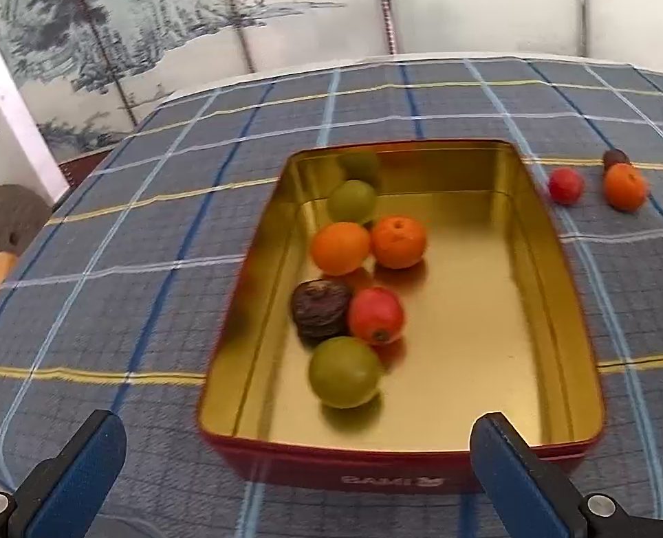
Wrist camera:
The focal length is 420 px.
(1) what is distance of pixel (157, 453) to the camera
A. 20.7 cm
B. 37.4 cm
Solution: A. 20.7 cm
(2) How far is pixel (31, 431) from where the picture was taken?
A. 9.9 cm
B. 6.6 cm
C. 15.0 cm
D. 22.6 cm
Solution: D. 22.6 cm
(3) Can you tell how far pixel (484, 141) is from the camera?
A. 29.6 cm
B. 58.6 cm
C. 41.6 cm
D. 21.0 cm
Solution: A. 29.6 cm
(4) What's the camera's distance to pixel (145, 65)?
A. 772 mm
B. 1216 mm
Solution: B. 1216 mm
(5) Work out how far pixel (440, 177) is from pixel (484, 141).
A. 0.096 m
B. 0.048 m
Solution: B. 0.048 m
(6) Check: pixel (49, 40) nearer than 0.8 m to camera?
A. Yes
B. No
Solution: B. No
